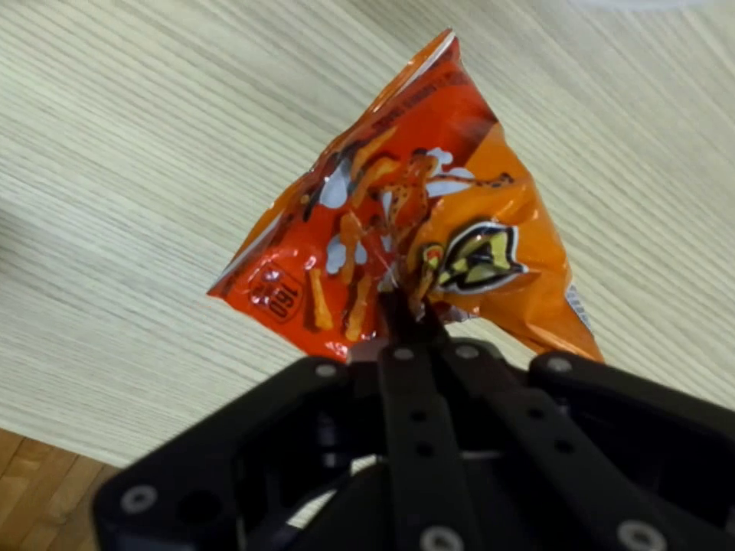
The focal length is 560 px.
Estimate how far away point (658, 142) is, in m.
0.334
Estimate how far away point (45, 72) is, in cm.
26.5
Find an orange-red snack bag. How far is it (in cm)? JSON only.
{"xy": [414, 215], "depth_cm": 14.6}
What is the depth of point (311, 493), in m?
0.119
